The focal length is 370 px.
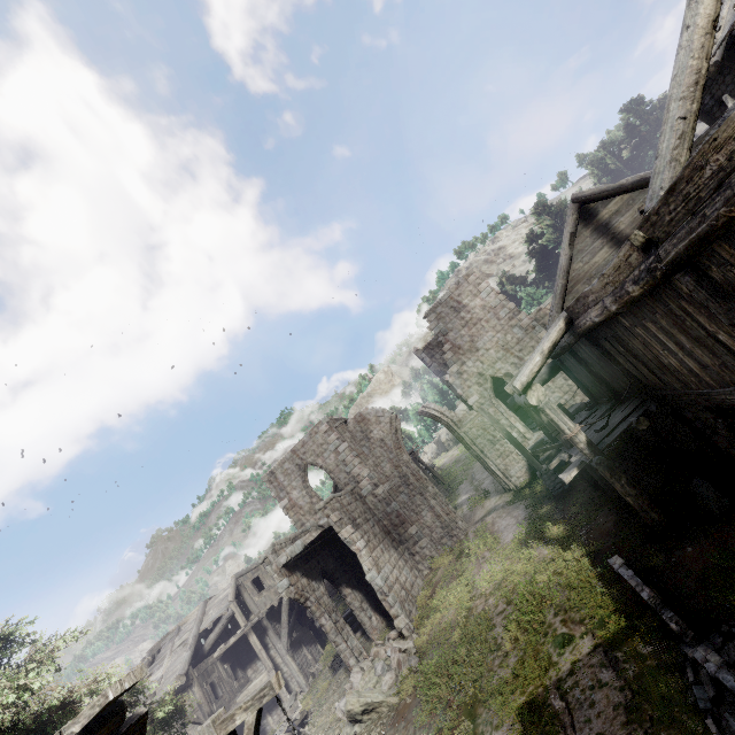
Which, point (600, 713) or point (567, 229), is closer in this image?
point (600, 713)

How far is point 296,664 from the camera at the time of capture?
23922 millimetres

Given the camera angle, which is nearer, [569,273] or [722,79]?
[569,273]

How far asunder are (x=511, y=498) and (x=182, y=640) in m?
22.0

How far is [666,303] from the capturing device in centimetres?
617

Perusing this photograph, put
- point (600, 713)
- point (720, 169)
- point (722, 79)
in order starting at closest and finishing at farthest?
point (720, 169), point (600, 713), point (722, 79)

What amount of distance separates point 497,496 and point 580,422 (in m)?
9.57

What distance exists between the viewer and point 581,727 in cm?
658

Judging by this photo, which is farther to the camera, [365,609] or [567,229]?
[365,609]

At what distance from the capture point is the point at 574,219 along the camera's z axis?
14312 mm

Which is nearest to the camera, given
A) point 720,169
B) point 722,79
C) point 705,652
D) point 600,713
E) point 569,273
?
point 720,169

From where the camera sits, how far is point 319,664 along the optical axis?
78.8ft

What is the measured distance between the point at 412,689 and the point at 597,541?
24.5 ft

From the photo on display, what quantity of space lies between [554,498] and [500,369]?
8009 millimetres

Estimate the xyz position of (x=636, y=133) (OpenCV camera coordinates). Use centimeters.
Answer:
(4170, -3619, 5691)

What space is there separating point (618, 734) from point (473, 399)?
16.3 m

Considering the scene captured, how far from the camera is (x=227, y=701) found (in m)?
20.9

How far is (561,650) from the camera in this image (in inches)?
331

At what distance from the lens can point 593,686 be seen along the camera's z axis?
23.1 ft

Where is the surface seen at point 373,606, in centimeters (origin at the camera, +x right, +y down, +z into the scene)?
(35, 1320, 2027)

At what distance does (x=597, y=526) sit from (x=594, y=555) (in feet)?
4.17

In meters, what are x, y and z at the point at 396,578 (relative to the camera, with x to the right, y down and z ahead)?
(1.40, 10.10, 17.61)

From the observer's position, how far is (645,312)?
6883 millimetres
